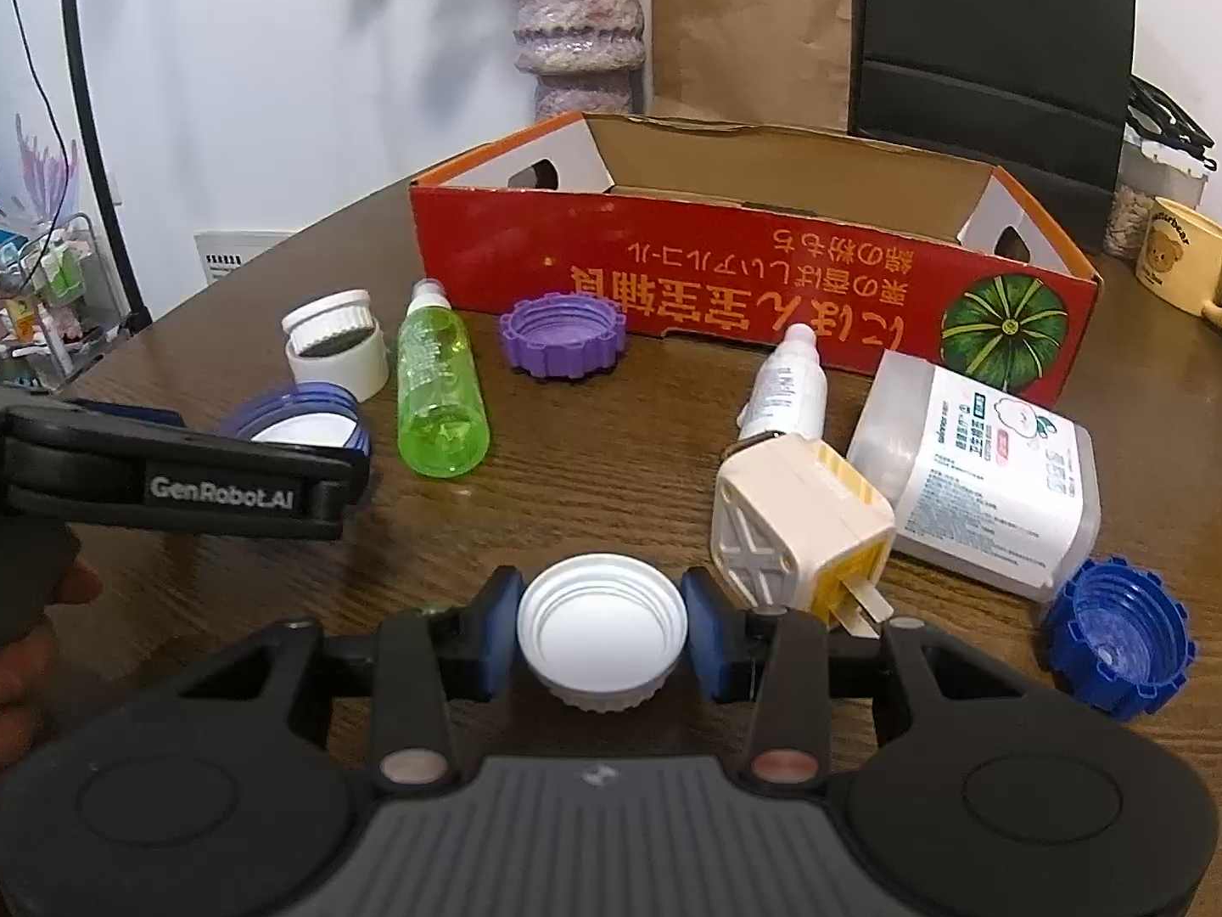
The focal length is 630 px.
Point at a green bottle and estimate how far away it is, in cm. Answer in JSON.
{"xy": [442, 422], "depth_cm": 20.9}
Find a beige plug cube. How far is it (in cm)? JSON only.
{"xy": [801, 533], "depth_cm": 14.4}
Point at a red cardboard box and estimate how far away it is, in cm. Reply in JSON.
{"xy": [707, 227], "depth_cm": 25.0}
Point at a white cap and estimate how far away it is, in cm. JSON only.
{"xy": [598, 621], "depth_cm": 13.1}
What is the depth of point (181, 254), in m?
1.121
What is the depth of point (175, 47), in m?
0.804
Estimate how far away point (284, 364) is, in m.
0.295
